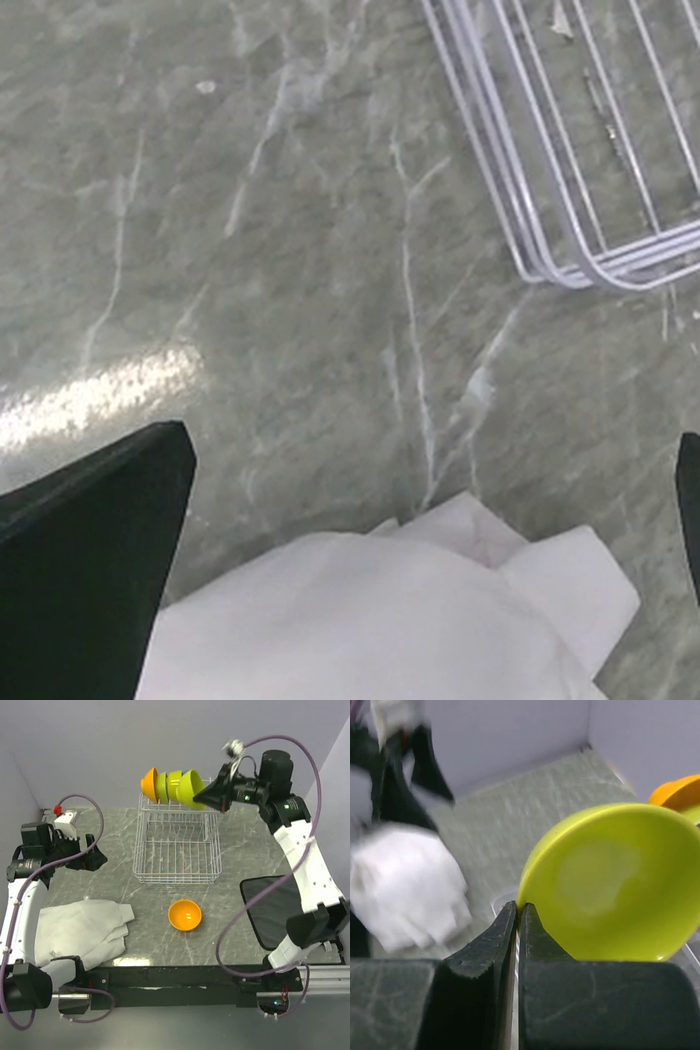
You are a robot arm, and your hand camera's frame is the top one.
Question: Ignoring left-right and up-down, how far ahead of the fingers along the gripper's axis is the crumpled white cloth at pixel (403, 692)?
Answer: 0.9 in.

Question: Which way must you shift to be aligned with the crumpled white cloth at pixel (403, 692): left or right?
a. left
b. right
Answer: a

